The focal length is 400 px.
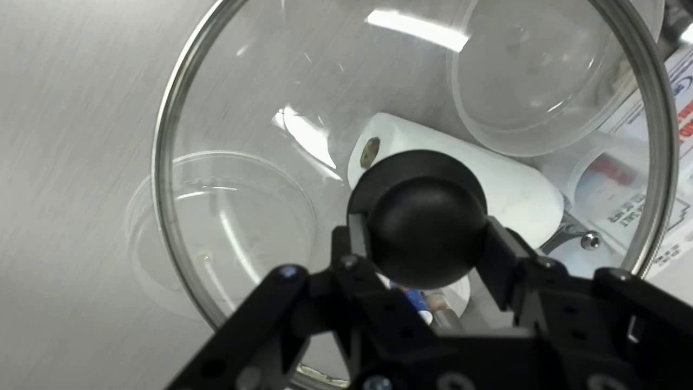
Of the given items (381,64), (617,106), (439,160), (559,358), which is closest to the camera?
(559,358)

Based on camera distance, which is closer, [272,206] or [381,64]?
[381,64]

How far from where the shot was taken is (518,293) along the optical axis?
0.13 metres

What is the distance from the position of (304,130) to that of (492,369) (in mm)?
450

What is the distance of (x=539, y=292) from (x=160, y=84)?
45.5 centimetres

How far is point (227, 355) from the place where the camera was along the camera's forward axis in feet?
0.28

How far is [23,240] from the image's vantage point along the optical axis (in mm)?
502

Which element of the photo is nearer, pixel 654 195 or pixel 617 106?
pixel 654 195

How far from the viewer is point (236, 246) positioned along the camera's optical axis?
553 mm

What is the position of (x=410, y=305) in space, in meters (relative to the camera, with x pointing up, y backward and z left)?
(-0.027, -0.098, -0.016)

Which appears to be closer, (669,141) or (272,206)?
(669,141)

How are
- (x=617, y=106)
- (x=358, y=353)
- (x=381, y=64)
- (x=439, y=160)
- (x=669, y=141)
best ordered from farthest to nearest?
(x=617, y=106) → (x=381, y=64) → (x=669, y=141) → (x=439, y=160) → (x=358, y=353)

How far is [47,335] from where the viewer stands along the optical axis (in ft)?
1.92

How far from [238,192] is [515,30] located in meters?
0.41

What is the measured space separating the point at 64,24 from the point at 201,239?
281 millimetres

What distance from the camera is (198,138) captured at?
0.49 metres

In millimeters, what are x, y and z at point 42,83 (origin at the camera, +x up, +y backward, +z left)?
(118, -420, 321)

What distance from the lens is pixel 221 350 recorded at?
8.8 centimetres

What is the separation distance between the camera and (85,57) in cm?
41.8

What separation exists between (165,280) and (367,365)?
52.3cm

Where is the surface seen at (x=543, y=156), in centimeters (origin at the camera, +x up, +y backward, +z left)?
(5.5, -56.3, -27.9)

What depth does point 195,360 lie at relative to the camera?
0.278 feet

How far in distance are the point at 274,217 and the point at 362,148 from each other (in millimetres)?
157
